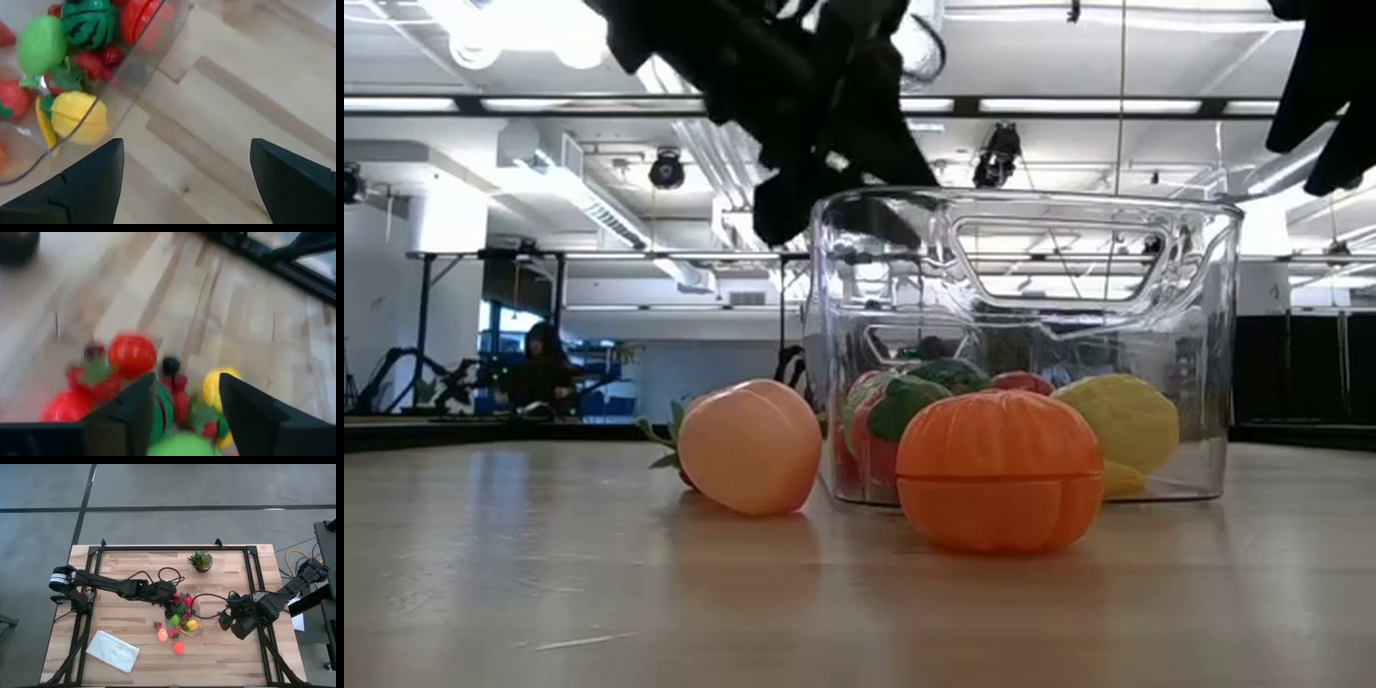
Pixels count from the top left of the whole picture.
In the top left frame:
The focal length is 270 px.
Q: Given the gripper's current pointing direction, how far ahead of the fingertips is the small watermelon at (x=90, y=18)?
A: Approximately 17.9 centimetres.
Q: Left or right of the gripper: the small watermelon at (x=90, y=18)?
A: Left!
